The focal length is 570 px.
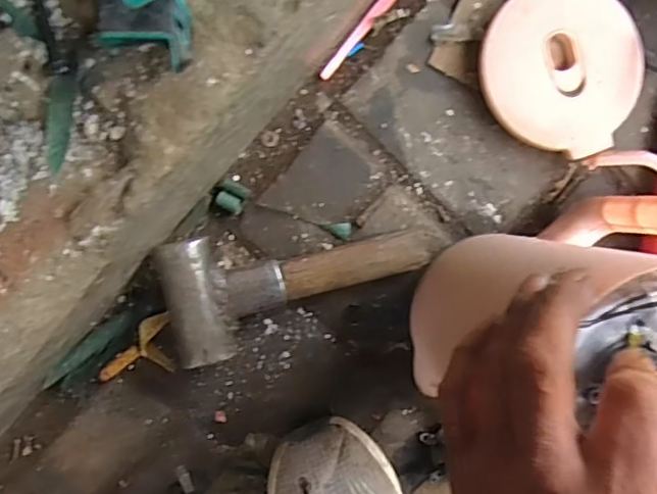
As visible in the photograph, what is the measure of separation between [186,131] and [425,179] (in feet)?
0.786

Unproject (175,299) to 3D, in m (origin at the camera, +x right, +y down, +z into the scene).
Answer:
(-0.106, 0.037, 0.401)

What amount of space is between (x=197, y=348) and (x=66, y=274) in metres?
0.135

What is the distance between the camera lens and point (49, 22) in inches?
9.99

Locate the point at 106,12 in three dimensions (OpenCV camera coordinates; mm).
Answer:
(-89, -94, 230)

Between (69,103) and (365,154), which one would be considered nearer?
(69,103)

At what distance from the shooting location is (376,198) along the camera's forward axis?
17.84 inches

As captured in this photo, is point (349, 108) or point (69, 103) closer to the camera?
point (69, 103)

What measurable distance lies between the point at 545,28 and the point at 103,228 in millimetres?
354

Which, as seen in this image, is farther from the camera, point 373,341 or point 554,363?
point 373,341

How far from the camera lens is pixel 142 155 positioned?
0.265 m

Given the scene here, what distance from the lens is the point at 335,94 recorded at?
0.446m

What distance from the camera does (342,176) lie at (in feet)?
1.471

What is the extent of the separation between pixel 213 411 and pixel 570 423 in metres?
0.298

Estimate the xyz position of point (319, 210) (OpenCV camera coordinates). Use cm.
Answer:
(-0.7, -2.8, 44.7)

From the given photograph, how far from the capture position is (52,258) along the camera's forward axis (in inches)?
11.01

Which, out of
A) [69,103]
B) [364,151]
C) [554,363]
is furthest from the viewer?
[364,151]

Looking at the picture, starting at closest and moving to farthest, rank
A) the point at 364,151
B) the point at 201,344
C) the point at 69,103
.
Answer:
the point at 69,103 → the point at 201,344 → the point at 364,151

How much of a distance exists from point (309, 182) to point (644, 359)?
0.869 ft

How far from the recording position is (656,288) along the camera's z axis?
283 mm

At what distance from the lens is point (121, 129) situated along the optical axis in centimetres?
27.0

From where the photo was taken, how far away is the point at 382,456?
45.1 centimetres

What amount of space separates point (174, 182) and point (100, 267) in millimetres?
60
